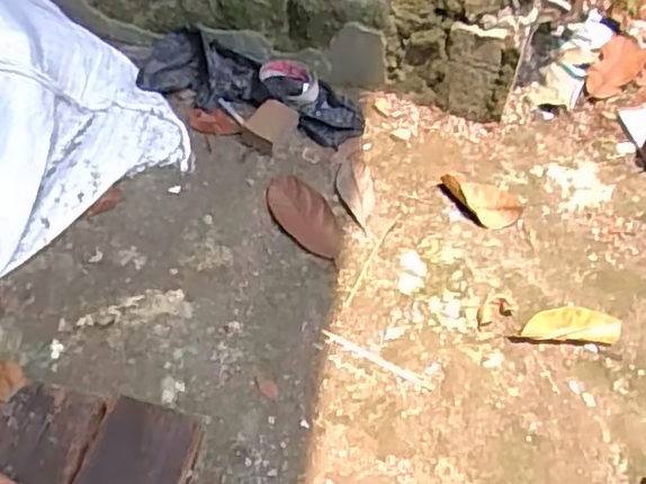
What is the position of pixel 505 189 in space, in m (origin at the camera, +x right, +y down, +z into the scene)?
(0.257, -0.073, 0.953)

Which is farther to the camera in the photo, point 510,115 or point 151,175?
point 510,115

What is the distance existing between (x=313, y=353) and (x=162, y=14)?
22.49 inches

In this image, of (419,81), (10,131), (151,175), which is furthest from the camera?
(419,81)

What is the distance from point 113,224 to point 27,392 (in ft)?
1.576

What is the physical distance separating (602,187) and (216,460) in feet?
2.114

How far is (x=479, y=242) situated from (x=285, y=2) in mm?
440

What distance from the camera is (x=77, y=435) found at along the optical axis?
40.1cm

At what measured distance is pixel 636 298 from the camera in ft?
2.818

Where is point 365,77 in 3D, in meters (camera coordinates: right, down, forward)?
(0.064, -0.251, 1.035)

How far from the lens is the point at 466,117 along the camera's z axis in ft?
3.368

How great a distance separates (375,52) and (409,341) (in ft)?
1.454

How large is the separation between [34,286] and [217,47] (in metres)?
0.440

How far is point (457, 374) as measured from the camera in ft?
2.587

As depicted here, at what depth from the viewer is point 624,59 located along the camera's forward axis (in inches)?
43.56

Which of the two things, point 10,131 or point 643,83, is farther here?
point 643,83

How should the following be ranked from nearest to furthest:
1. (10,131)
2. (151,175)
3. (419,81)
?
(10,131), (151,175), (419,81)

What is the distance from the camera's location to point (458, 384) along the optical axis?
78.3 centimetres

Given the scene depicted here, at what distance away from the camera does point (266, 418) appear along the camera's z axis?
0.746 metres

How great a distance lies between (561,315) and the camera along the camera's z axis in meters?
0.823

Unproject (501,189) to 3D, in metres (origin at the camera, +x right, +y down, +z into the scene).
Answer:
(0.250, -0.073, 0.951)

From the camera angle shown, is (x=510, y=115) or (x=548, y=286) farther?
(x=510, y=115)

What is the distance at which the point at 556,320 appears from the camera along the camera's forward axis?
81.6cm
